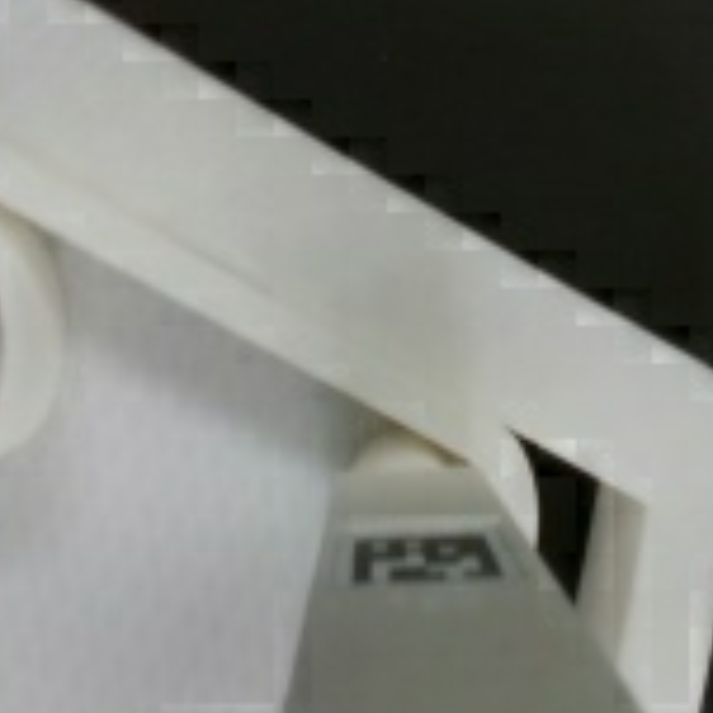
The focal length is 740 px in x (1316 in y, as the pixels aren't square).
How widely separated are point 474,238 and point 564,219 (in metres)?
0.038

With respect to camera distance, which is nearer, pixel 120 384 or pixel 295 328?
pixel 295 328

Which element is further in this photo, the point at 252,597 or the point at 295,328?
the point at 252,597

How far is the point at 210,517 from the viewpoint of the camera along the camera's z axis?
0.188 metres

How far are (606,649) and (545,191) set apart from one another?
6.5 centimetres

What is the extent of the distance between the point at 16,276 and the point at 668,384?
0.462 feet

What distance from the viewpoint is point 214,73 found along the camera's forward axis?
18.4 cm

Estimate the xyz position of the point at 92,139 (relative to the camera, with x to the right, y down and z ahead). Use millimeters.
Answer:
(-54, -25, 158)

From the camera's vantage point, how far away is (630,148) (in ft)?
0.610

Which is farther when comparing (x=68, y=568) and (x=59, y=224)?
(x=68, y=568)

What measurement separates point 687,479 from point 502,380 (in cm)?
4.4

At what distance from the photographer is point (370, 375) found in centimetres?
16.1

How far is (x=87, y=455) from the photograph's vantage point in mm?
187

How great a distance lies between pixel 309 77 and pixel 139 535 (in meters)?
0.076

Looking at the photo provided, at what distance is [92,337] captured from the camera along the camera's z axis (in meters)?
0.185

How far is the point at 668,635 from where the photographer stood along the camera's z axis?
0.167m

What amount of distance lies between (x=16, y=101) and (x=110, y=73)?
0.065 feet

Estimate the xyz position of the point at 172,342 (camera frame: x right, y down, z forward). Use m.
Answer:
(-0.045, -0.002, 0.186)

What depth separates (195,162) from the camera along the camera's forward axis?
15.8 centimetres

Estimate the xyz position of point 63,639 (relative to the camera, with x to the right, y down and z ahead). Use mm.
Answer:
(-73, 40, 189)

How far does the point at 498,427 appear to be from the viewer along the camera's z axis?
16.3 cm
